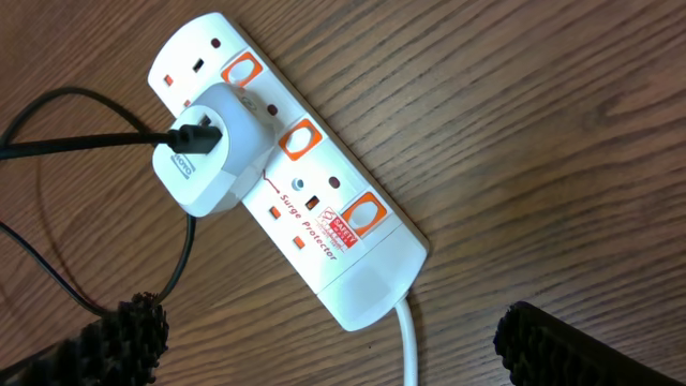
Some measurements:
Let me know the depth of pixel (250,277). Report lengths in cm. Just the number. 24
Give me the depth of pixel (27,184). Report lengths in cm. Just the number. 31
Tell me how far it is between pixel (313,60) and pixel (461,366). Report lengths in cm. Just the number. 20
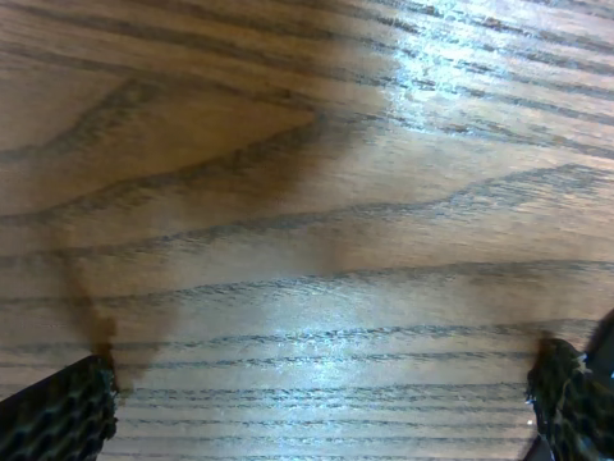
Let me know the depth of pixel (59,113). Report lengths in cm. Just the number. 7
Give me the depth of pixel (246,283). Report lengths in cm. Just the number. 9
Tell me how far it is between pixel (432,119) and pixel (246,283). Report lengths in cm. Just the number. 5
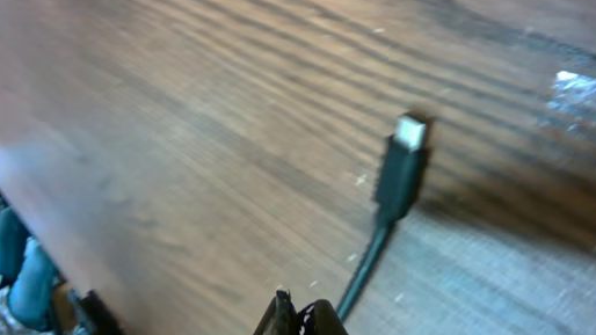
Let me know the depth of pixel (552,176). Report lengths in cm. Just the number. 8
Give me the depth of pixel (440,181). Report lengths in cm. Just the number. 10
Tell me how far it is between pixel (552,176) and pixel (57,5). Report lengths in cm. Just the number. 26
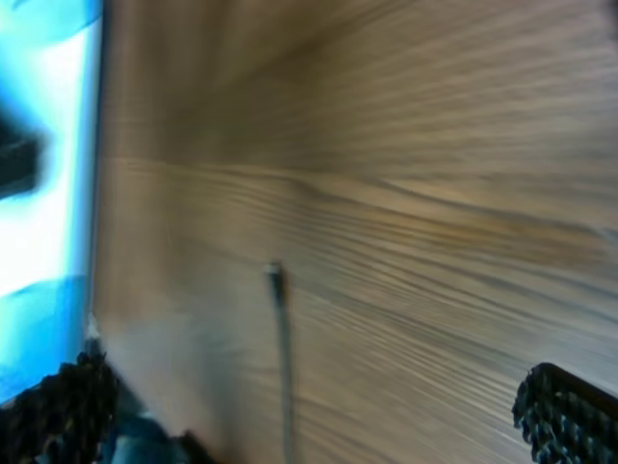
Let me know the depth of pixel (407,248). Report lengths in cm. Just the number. 21
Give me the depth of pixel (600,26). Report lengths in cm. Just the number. 13
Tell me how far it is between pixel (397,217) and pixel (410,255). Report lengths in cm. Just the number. 2
